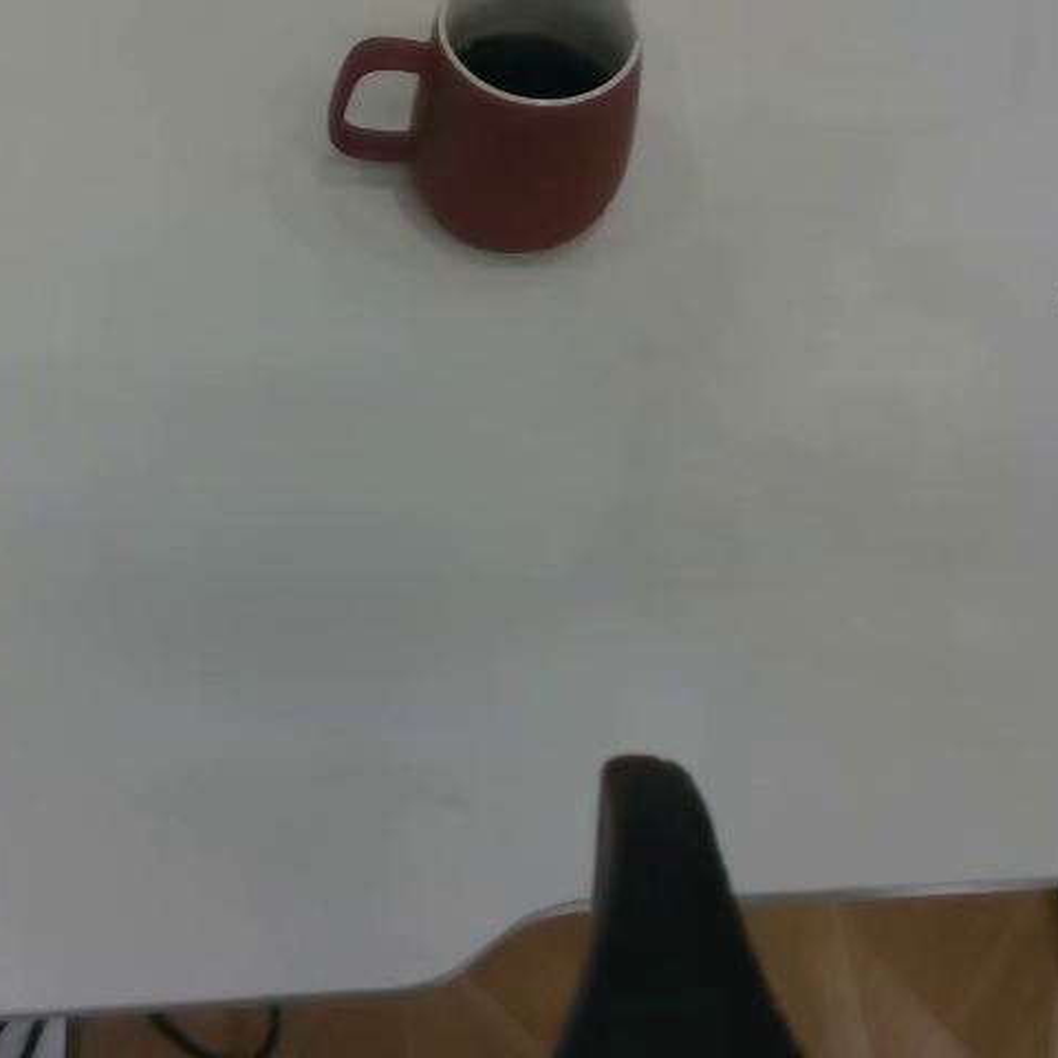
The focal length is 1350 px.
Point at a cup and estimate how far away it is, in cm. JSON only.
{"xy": [532, 133], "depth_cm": 51.3}
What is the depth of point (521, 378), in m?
0.552
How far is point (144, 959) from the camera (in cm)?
44.3
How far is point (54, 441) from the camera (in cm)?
52.8
